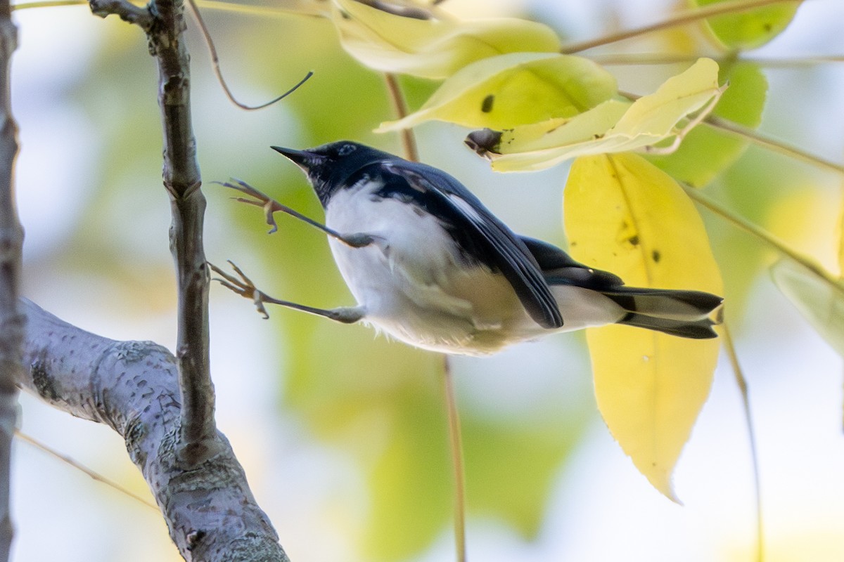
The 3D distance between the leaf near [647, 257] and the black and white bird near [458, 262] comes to 4.7 centimeters.
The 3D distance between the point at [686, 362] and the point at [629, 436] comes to 2.2 centimeters.
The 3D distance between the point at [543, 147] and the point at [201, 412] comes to 9.0 centimeters.
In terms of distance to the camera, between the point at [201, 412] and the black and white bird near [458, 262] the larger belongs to the black and white bird near [458, 262].
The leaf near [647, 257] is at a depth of 30.4 centimeters.
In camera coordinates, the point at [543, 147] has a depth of 24.6 centimeters.
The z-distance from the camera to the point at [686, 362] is 29.9 centimeters.
